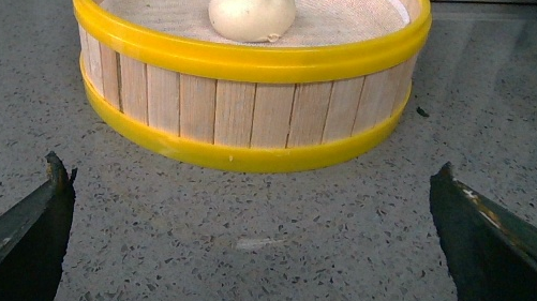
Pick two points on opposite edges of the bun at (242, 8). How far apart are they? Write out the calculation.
Physical size: about 5.9 cm
Opposite edges: (208, 12), (295, 4)
Size in pixels = sqrt((295 - 208)^2 + (12 - 4)^2) = 87 px
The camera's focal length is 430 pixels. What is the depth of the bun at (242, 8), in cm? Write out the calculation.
Depth = focal length * physical size / size in pixels = 430 * 5.9 / 87 = 29.2 cm
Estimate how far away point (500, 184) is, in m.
0.21
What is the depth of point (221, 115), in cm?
19.6
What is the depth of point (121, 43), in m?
0.20
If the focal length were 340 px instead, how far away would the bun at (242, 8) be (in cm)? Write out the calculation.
Depth = focal length * physical size / size in pixels = 340 * 5.9 / 87 = 23.1 cm
